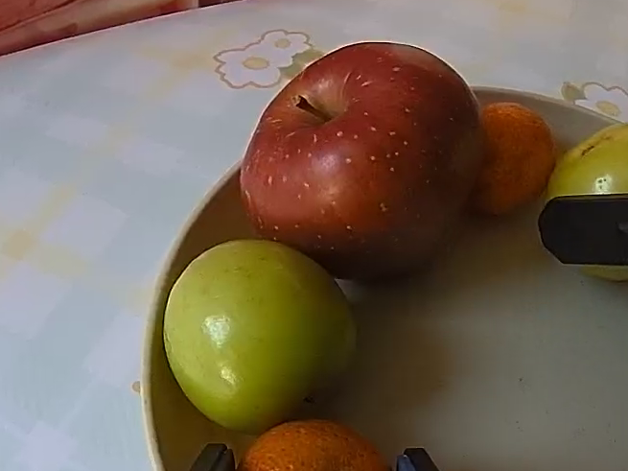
Prompt: If the picture were flipped upside down, would the green apple at [257, 321] be below the red apple at [359, 170]?
1) yes
2) no
Response: 2

Prompt: Which way, left or right in the image, would the red apple at [359, 170] be shoved if the green apple at [257, 321] were pushed straight into it?
1) right
2) left
Response: 1

Prompt: Cropping away the half of the image without the part of the cream plate at [561, 387], which half would be kept, right or left?
1) right
2) left
Response: 1

